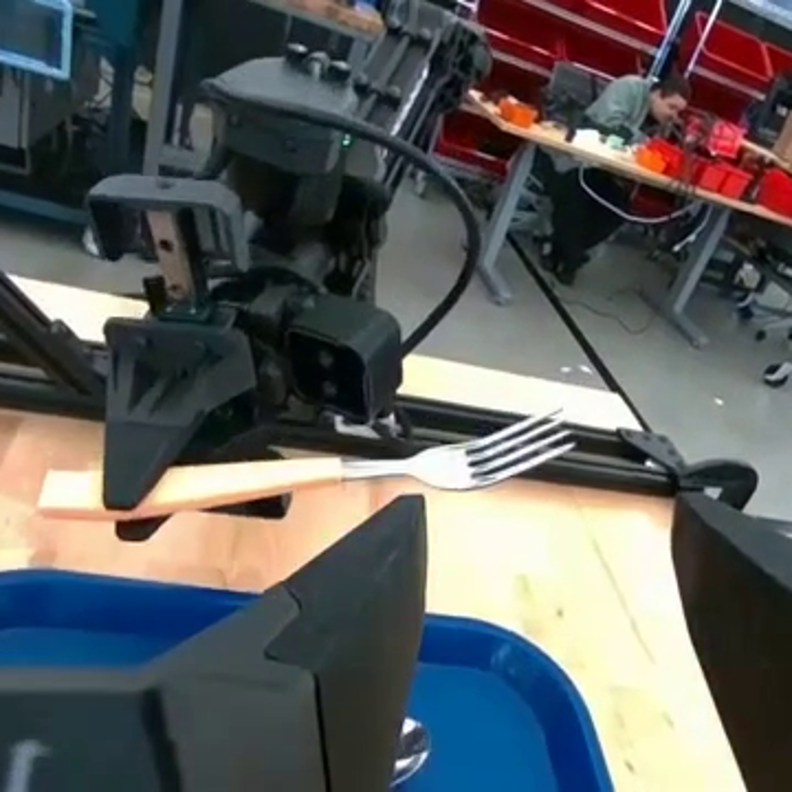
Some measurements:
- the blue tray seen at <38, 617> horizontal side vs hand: left
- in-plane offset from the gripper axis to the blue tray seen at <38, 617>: left: 23.0 centimeters; down: 16.9 centimeters
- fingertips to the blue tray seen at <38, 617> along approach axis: 19.6 centimeters
